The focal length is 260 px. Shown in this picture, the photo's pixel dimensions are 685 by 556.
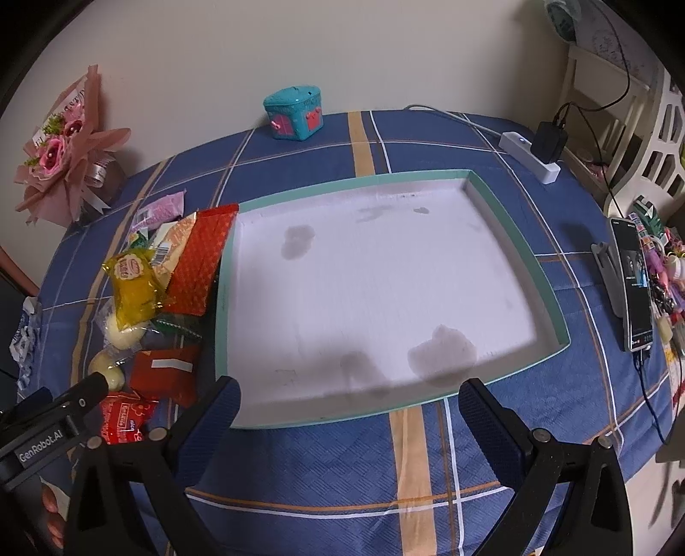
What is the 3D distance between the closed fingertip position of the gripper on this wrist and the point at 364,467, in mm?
95

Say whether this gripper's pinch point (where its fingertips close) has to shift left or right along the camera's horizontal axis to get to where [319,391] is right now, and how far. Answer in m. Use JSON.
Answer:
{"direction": "left", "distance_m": 0.023}

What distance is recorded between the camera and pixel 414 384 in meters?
0.194

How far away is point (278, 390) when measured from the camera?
200 millimetres

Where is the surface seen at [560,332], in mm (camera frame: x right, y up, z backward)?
(189, -28, -176)

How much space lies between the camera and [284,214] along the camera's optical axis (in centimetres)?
28.7

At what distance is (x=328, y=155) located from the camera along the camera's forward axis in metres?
0.344

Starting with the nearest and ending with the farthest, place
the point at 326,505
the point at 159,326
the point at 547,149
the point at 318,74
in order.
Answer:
the point at 326,505
the point at 159,326
the point at 547,149
the point at 318,74

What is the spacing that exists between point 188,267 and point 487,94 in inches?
24.93

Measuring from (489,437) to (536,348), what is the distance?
0.172 meters

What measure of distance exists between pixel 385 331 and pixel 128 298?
0.236 meters

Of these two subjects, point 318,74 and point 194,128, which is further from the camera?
point 194,128

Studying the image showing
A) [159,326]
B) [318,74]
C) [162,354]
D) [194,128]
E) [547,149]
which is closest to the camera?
[162,354]

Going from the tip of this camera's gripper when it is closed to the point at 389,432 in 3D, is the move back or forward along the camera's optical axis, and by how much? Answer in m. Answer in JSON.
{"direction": "forward", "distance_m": 0.049}

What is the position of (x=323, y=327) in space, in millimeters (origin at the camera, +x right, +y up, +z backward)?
(-20, -22, -221)

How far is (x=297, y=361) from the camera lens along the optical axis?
0.687ft

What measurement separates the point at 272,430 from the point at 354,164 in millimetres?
329

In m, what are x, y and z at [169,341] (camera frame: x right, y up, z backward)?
(-0.185, -0.042, -0.228)

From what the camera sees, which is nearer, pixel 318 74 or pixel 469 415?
pixel 469 415

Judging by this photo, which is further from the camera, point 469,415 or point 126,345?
point 126,345

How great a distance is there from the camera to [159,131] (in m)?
0.383

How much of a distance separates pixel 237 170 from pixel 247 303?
0.821ft

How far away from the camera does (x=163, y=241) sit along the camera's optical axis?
0.243 m

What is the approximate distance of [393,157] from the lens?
33.0 centimetres

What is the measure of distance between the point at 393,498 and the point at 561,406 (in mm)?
169

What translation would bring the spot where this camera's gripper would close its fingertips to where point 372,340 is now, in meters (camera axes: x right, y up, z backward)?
(0.020, 0.004, -0.084)

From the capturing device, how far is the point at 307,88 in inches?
12.85
